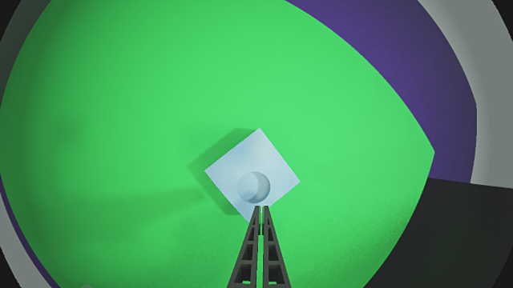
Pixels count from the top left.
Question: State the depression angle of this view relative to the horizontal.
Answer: approx. 84 deg

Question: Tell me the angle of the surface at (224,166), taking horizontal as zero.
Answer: approx. 0 deg

